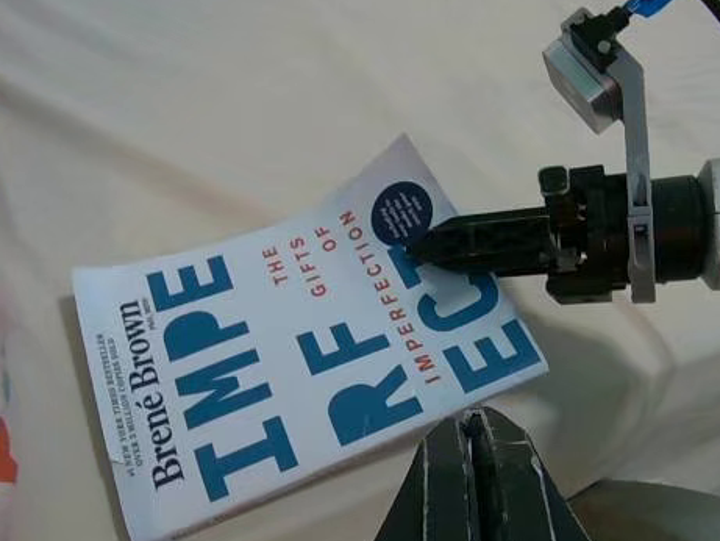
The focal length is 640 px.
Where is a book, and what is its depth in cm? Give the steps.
Position in the image: (261, 357)
Edge pixels: (99, 415), (439, 270)
Span in the image = √((439 − 99)² + (415 − 270)²) = 370 px
Physical span ≈ 17.1 cm
Distance from the camera = focal length × physical span ÷ span in the image = 640 × 17.1 ÷ 370 = 29.6 cm
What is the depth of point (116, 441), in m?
0.275
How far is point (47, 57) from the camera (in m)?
0.420
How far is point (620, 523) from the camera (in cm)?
40.9
